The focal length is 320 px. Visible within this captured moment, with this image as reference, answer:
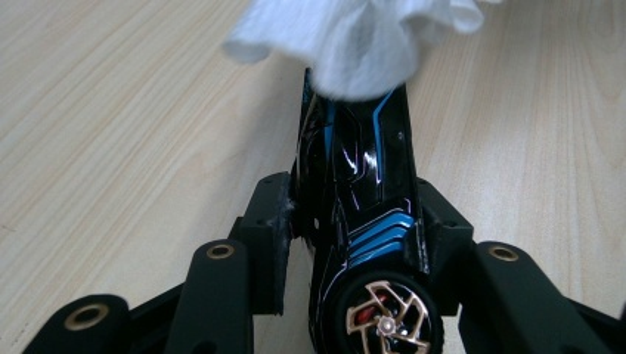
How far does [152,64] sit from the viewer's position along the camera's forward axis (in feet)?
0.659

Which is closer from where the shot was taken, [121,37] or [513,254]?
[513,254]

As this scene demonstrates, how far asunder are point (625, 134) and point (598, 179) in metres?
0.032

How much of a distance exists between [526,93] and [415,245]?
149 millimetres

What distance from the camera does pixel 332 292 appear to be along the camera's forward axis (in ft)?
0.230

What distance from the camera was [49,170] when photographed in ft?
0.545

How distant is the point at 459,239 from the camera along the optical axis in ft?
0.232

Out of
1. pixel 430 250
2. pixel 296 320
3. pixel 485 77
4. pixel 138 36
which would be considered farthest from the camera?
pixel 138 36

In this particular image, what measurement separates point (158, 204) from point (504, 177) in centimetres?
16.3

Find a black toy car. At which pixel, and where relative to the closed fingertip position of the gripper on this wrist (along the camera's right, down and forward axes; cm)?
(362, 192), offset (0.1, -0.3, -3.6)

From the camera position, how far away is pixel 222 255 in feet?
0.224

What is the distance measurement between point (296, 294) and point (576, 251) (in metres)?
0.115

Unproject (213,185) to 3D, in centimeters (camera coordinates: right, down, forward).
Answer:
(-4.8, 0.4, 15.5)

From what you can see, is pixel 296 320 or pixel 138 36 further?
pixel 138 36

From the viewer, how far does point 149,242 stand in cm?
14.3

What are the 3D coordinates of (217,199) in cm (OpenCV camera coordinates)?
(-4.4, 1.1, 15.2)

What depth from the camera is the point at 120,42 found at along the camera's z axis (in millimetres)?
214

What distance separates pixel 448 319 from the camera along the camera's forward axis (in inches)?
4.01

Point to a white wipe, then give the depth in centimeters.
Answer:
[355,44], 6.4 centimeters
